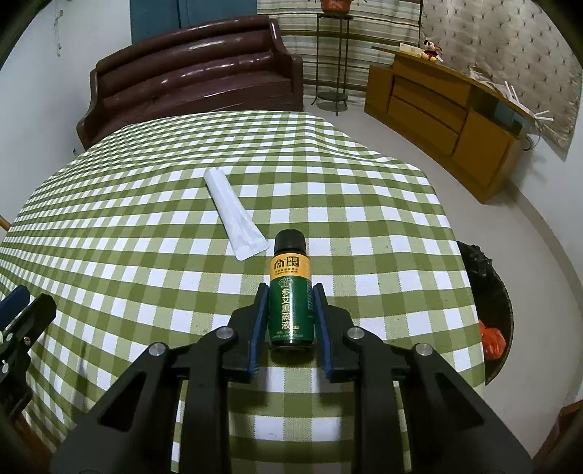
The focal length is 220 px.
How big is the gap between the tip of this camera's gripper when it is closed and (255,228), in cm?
5.5

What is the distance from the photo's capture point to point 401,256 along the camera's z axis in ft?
0.44

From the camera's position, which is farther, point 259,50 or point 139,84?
point 259,50

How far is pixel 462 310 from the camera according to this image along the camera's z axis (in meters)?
0.11

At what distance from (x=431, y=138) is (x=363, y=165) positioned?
1.43 metres

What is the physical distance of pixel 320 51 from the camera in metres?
1.45

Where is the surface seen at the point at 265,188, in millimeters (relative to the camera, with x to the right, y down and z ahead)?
(-22, -39, 182)

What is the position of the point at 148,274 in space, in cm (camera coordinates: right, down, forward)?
(-10.2, 2.7, 13.5)

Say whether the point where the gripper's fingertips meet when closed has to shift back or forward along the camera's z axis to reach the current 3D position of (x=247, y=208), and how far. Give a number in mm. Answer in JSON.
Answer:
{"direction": "forward", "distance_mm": 42}

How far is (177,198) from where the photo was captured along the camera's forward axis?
0.18m

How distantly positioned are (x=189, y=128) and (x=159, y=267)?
290mm

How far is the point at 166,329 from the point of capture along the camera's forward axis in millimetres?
111

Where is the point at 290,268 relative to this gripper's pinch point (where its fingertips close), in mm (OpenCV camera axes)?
(-2, -20, -17)

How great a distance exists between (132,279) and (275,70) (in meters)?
2.07

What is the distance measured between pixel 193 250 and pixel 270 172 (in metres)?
0.09

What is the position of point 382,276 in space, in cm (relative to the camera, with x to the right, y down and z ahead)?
(5.5, 2.4, 12.9)

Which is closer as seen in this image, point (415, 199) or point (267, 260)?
point (267, 260)

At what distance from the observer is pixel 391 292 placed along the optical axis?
12.2cm

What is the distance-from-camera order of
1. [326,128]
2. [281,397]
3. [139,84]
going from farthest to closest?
[139,84] > [326,128] > [281,397]

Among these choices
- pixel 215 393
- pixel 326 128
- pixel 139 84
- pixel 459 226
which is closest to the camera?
pixel 215 393

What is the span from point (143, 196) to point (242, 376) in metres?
0.20

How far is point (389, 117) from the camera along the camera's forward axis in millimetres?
1486

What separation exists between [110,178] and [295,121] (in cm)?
28.4

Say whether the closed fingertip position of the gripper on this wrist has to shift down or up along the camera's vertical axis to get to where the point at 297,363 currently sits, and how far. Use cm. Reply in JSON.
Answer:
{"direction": "down", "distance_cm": 2.8}

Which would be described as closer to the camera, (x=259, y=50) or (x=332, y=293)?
(x=332, y=293)

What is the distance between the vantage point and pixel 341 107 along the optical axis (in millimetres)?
1738

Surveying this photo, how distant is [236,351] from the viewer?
6.9 cm
